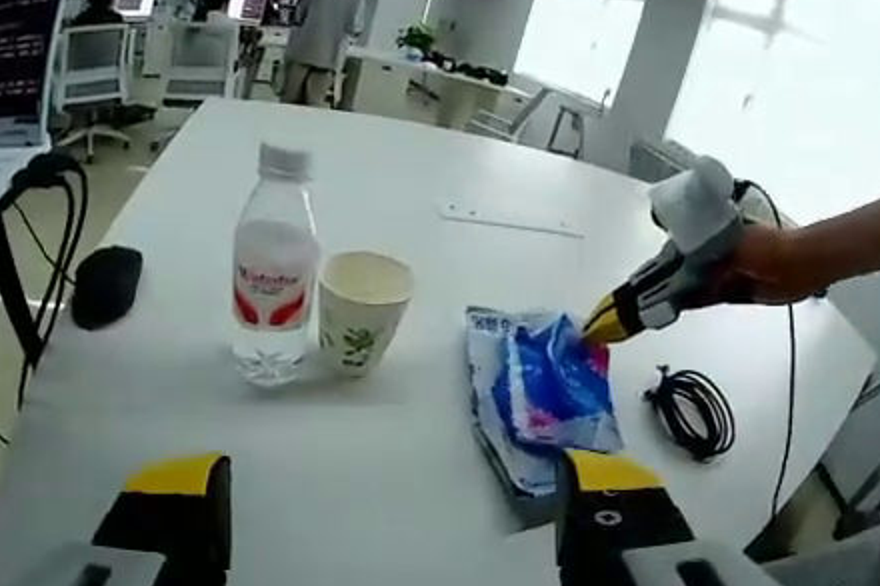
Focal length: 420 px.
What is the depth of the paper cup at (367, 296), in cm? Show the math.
True span: about 9.3 cm
Endpoints: (367, 253), (367, 373)
Apparent span = 373 - 253 = 120 px
Depth = focal length * true span / apparent span = 420 * 9.3 / 120 = 32.6 cm
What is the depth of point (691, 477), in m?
0.293
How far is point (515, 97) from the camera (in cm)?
337.0
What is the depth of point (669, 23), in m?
2.283
